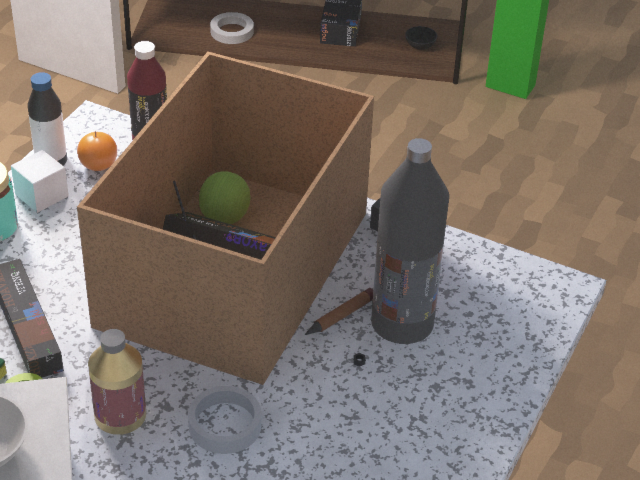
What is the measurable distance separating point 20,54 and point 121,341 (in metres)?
2.01

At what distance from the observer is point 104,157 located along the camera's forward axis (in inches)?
84.13

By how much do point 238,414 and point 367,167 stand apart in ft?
1.45

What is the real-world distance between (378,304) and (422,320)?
0.06m

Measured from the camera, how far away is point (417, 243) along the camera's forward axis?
179.0 cm

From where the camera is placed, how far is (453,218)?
3.17 metres

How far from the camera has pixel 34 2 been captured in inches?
134.58

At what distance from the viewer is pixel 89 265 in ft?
6.03

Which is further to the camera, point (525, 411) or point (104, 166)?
point (104, 166)

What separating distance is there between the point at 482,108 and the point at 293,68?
49.7cm

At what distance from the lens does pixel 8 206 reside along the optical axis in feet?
6.61

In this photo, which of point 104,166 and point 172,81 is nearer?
point 104,166

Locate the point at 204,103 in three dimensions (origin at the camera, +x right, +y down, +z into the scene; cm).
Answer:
(-17.1, -20.2, 206.6)

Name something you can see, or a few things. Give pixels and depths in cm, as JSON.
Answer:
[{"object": "marker", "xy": [341, 311], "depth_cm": 193.5}]

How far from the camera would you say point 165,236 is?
1.74m

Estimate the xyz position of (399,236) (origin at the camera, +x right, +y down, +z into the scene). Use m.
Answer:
(0.102, -0.004, 1.788)

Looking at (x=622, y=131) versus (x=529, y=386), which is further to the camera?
(x=622, y=131)

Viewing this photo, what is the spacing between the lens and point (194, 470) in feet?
5.72
